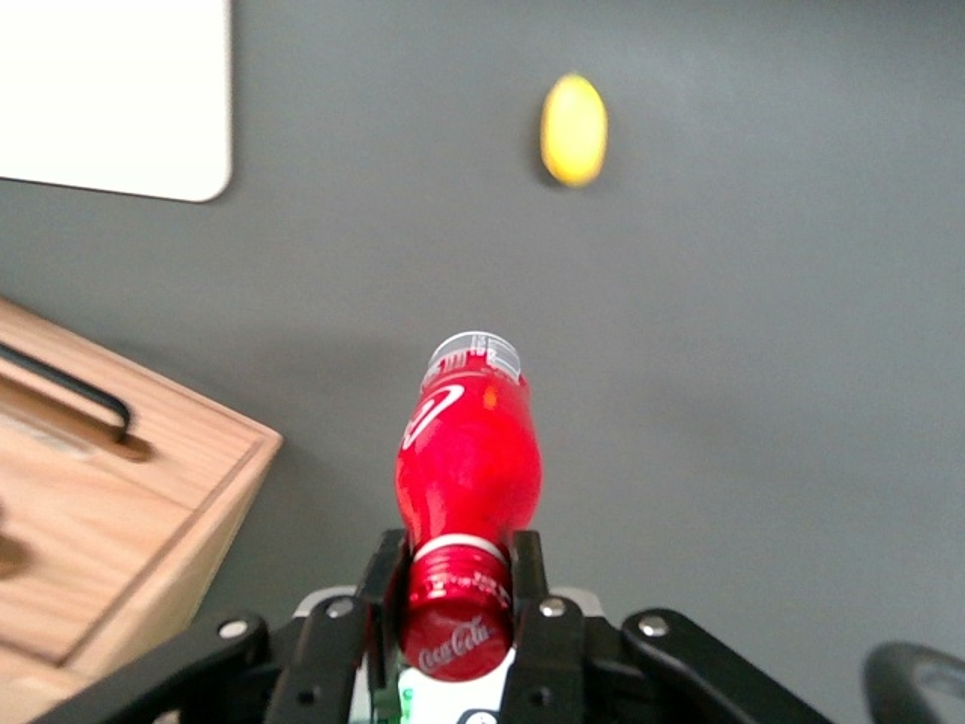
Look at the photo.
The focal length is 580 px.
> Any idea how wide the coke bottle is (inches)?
1.6 inches
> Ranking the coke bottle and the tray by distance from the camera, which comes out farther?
the tray
